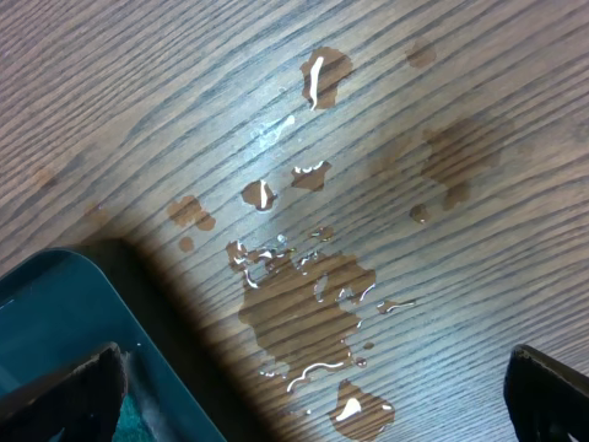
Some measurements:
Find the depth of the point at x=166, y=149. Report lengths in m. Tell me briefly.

The depth of the point at x=166, y=149 is 0.216 m.

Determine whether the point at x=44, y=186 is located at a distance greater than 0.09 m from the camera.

yes

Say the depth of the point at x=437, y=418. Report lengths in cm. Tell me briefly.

In this image, the depth of the point at x=437, y=418 is roughly 23.4 cm.

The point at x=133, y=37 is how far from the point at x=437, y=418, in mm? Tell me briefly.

Between the point at x=437, y=418 and the point at x=133, y=37, the distance is 271 mm.

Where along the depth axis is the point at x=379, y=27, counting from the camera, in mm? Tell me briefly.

Seen from the camera, the point at x=379, y=27 lies at a depth of 189 mm.

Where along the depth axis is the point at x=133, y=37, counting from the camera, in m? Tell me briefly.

Measured from the camera, the point at x=133, y=37 is 0.204 m away.

